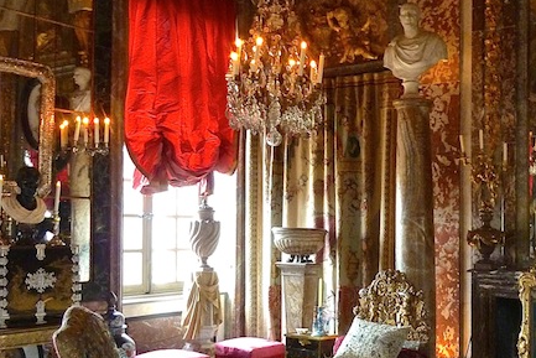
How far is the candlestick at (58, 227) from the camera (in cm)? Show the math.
Endpoints: (61, 210), (58, 243)
Physical size ≈ 31.4 cm
Apparent size = √((61 − 58)² + (243 − 210)²) = 33 px
Focal length ≈ 710 px
Distance = focal length × physical size / apparent size = 710 × 31.4 / 33 = 675.6 cm
